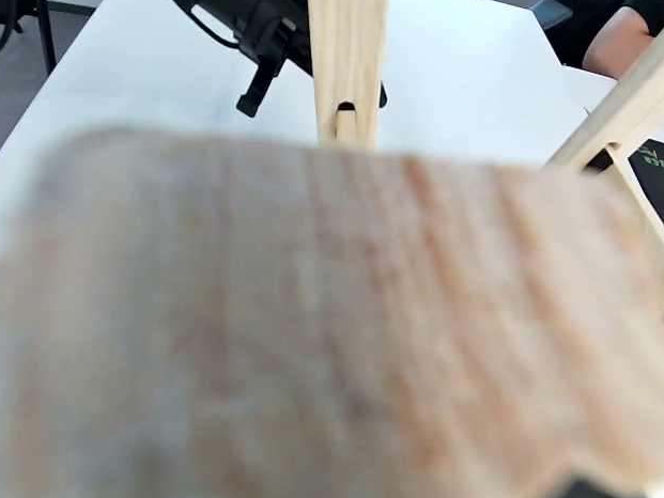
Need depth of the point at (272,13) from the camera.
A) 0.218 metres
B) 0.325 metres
A
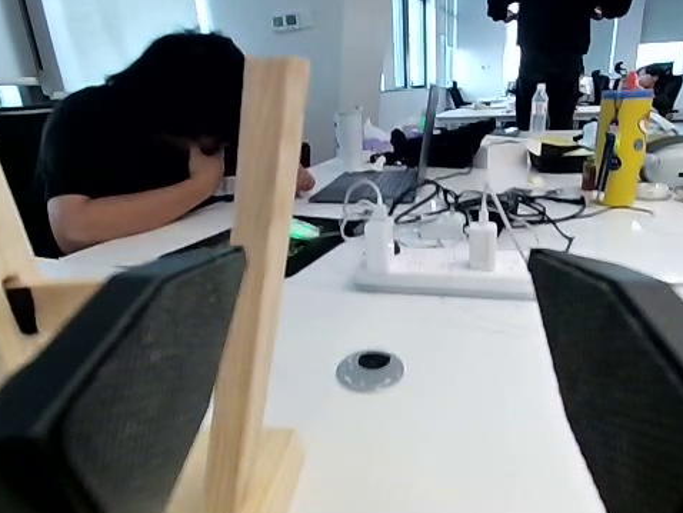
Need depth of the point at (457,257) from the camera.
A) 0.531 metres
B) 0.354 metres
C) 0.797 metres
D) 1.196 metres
A
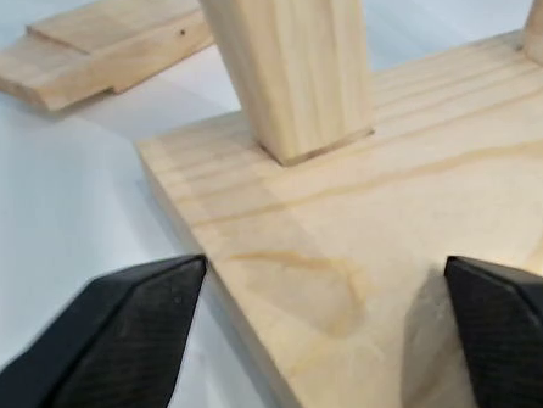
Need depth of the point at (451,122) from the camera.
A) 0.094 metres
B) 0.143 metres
B
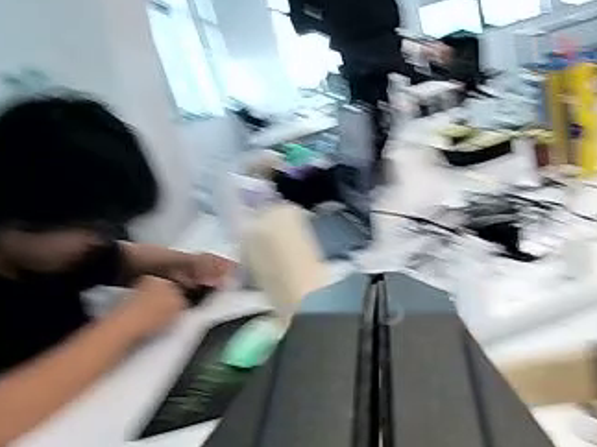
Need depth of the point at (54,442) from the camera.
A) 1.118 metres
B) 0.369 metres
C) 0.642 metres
C
